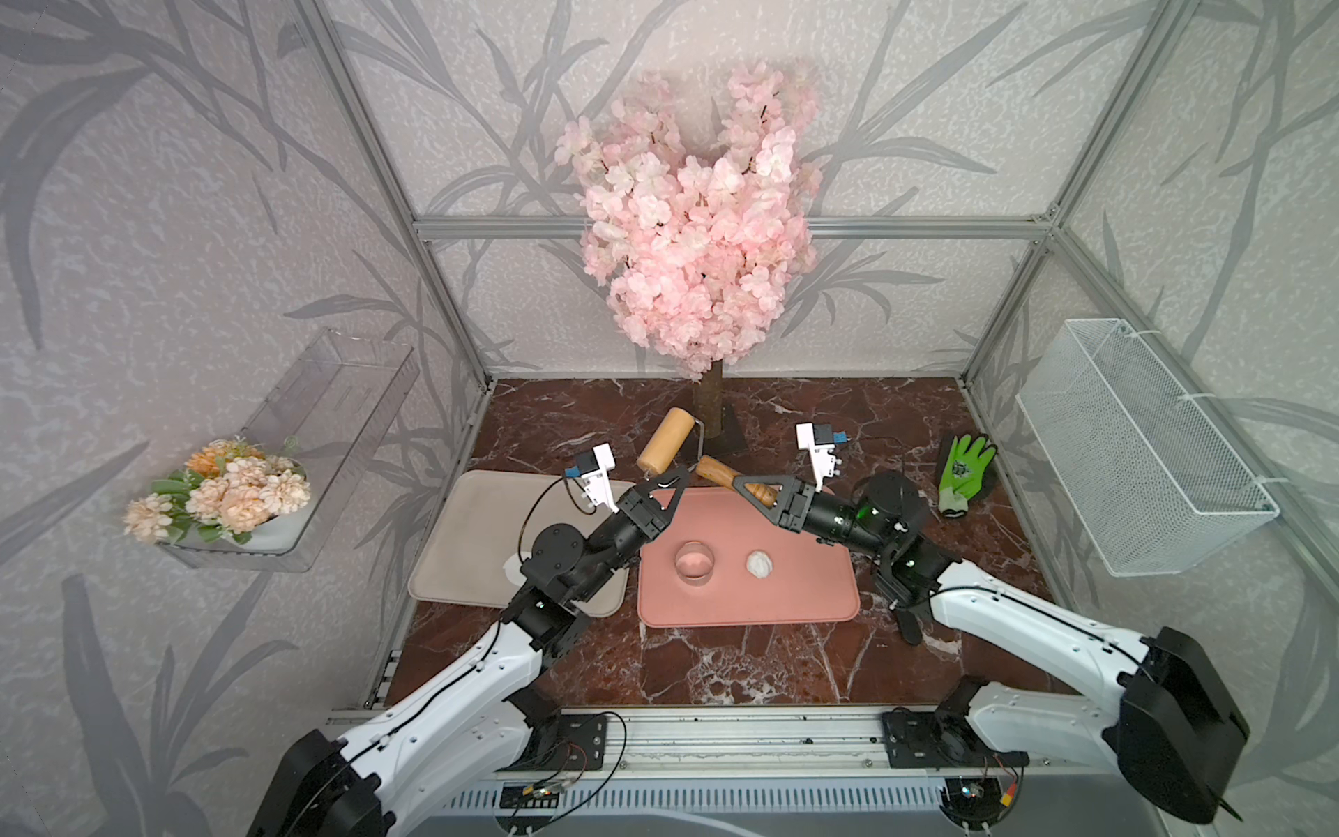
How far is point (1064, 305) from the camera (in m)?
0.968
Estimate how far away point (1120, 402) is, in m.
0.679
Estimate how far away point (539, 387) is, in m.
1.221
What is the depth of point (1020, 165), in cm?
90.2
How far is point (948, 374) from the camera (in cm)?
126.7
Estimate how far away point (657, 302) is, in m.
0.686
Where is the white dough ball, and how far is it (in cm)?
(759, 564), 89.9 cm
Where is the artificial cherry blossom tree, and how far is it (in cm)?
(694, 254), 64.2 cm
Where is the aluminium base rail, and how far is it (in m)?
(665, 771), 0.737 m
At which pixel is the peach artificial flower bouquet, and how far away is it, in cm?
(234, 488), 50.2 cm
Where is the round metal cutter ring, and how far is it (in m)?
(694, 559), 0.927 m
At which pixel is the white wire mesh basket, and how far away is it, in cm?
(1159, 493), 62.1 cm
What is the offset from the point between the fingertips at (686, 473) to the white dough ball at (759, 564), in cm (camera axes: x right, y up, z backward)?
12.0, -18.1, -21.1
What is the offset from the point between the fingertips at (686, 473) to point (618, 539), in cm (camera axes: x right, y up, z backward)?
-8.1, -7.3, 6.2
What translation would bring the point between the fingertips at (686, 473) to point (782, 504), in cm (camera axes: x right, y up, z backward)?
12.1, -3.3, 4.7
